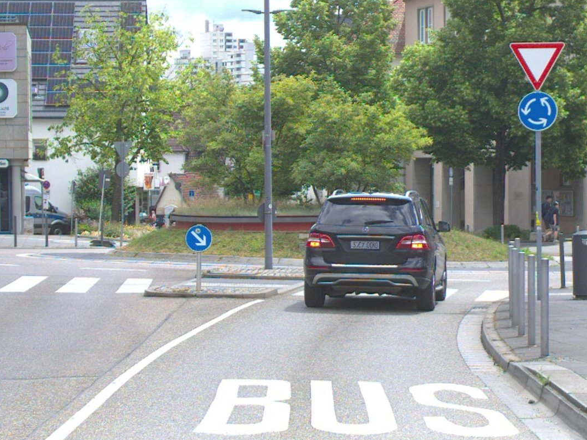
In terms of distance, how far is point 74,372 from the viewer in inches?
689

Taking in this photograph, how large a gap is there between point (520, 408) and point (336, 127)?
114ft

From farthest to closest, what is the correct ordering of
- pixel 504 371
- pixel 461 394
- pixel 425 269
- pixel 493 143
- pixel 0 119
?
pixel 0 119
pixel 493 143
pixel 425 269
pixel 504 371
pixel 461 394

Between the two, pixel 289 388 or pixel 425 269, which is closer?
pixel 289 388

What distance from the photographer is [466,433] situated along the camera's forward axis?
13.2 m

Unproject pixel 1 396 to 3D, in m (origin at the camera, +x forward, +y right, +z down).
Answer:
(15.39, -2.38, 1.43)

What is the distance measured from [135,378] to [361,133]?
1289 inches

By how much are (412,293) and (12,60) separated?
51472mm

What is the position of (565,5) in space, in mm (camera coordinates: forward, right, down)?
(73943, 10643, -8323)

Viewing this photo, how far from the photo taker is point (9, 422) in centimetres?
1339

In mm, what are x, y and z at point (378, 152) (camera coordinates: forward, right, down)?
(49184, 2211, -1734)

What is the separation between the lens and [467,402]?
1530cm

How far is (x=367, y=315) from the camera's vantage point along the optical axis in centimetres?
2666

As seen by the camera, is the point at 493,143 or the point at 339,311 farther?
the point at 493,143

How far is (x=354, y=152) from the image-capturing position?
49.0 meters

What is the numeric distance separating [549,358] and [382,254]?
9003 mm

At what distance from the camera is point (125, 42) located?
3088 inches

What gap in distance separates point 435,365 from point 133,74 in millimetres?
57694

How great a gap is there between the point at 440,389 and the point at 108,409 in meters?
3.40

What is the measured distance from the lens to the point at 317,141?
51.2 meters

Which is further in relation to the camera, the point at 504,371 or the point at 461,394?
the point at 504,371

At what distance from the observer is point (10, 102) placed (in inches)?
3025

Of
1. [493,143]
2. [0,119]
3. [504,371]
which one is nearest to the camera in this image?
[504,371]
